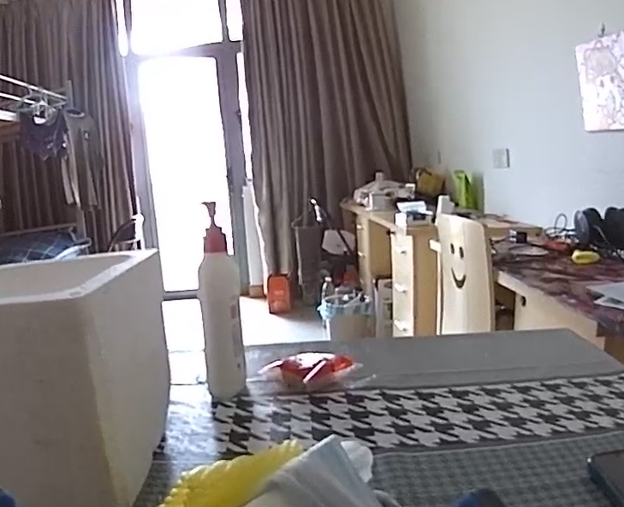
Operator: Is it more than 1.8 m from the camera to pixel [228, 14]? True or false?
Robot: True
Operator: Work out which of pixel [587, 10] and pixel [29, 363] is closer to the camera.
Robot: pixel [29, 363]
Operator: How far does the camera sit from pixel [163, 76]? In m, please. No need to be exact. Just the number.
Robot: 3.9
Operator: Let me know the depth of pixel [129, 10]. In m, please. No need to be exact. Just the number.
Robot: 3.8
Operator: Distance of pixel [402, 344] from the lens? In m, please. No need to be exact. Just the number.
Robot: 0.6
